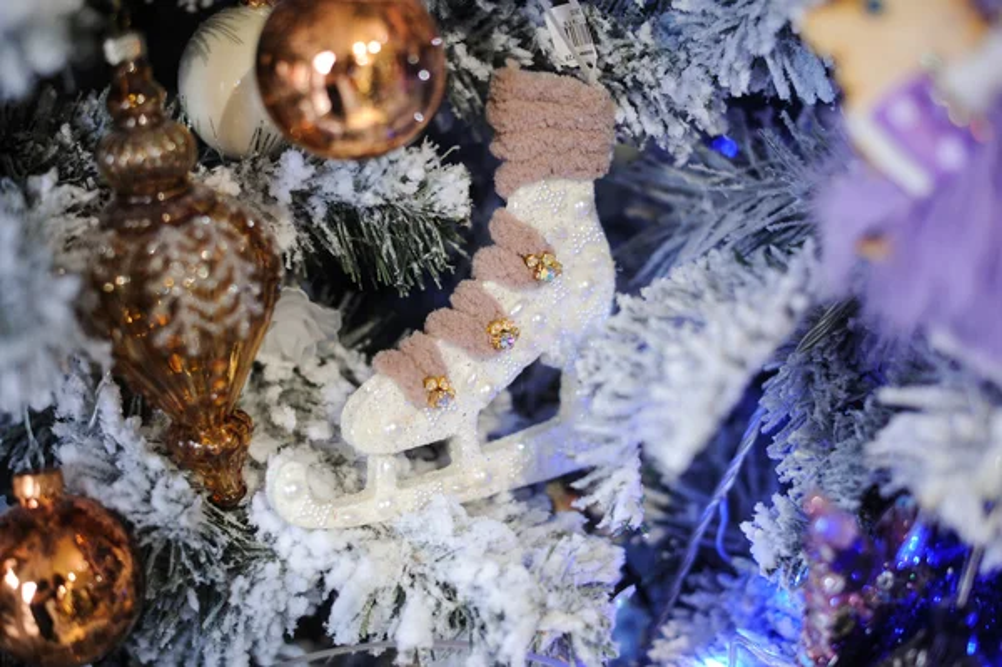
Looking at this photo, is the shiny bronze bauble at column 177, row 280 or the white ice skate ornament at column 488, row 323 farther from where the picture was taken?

The white ice skate ornament

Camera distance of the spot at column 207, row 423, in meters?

0.466 m

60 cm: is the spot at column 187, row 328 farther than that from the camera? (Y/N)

N

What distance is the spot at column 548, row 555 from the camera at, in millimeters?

484 mm

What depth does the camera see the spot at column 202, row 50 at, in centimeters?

46.8 cm

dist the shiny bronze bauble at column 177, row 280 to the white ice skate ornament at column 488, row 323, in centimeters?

11.3 cm

